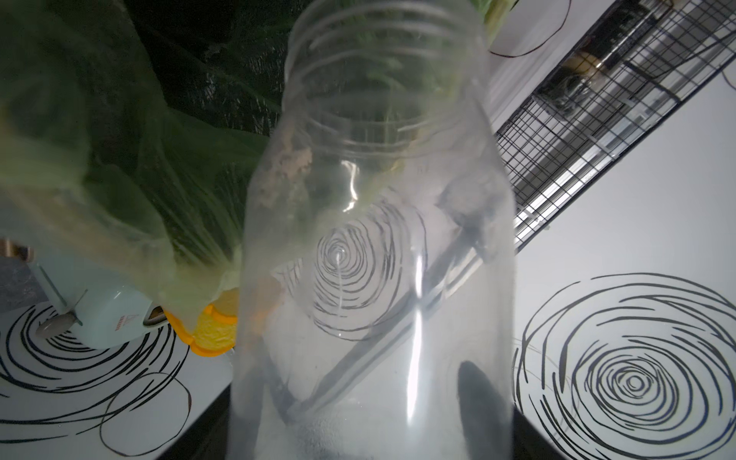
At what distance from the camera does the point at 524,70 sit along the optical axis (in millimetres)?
388

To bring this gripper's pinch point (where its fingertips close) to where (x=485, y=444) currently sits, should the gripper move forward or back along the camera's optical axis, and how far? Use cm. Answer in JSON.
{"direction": "back", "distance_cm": 2.7}

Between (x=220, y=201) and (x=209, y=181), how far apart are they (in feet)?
0.04

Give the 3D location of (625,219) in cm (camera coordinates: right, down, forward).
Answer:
(36.3, -1.1, 35.0)

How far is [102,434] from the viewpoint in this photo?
379 mm

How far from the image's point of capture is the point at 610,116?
1.043ft

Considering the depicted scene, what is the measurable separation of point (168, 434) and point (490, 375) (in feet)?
1.69

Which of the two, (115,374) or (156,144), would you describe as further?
(115,374)

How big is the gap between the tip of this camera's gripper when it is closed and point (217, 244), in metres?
0.07

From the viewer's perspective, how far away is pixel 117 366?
43.9cm

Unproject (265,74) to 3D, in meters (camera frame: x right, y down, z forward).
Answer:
(-0.079, -0.119, 0.212)

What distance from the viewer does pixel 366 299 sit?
0.06 metres

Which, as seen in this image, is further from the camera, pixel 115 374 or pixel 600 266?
pixel 115 374

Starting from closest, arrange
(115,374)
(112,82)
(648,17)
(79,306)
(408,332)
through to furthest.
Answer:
(408,332) < (112,82) < (648,17) < (79,306) < (115,374)

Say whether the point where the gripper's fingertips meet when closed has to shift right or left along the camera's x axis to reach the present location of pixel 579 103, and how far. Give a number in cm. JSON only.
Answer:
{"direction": "right", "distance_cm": 19.7}

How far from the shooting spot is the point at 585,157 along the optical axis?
1.090 ft

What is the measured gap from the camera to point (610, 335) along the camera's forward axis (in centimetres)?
36.8

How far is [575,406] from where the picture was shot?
15.47 inches

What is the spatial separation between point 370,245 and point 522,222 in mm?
377

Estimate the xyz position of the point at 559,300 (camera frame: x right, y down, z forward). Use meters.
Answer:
(0.300, 0.101, 0.387)

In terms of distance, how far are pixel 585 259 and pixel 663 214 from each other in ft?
0.33

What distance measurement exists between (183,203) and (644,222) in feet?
1.68

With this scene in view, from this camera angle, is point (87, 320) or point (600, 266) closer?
point (87, 320)

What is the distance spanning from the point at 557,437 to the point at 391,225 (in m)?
0.55

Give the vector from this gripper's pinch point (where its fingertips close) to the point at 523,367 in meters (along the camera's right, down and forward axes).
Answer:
(0.262, 0.159, 0.318)

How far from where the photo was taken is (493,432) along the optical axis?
0.07 m

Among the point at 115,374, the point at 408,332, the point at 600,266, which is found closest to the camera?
the point at 408,332
